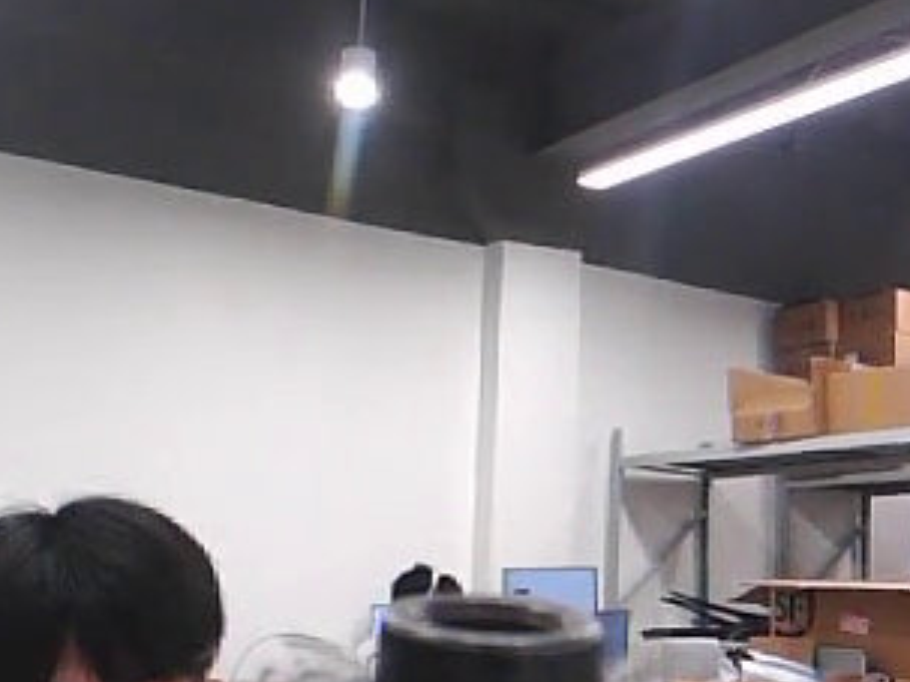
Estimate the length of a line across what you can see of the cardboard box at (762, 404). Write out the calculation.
Physical span ≈ 27.0 cm
Edge pixels: (732, 408), (812, 399)
Span in the image = √((812 - 732)² + (408 - 399)²) = 81 px
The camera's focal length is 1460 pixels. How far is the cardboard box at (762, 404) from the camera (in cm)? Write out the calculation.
Distance from the camera = focal length × physical span / span in the image = 1460 × 27.0 / 81 = 486.7 cm
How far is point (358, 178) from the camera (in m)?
4.590
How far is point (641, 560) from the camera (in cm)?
484.4
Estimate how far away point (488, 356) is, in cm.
470.9
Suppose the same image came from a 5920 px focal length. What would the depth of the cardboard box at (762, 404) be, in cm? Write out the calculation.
Distance from the camera = focal length × physical span / span in the image = 5920 × 27.0 / 81 = 1973.3 cm
